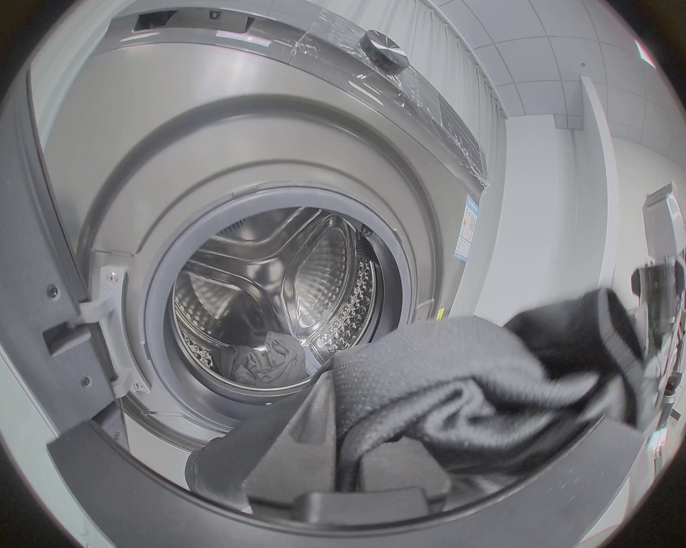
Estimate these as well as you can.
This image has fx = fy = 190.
Question: camera to point x=204, y=397 distance pls
Answer: Approx. 0.167 meters

Question: How much more distant from the viewpoint is point x=319, y=330 than point x=276, y=232?
Answer: Approx. 0.120 meters

Question: Range to point x=249, y=229?
Answer: Approx. 0.389 meters

Question: does the camera sit more than 0.7 meters from point x=476, y=204
Answer: No

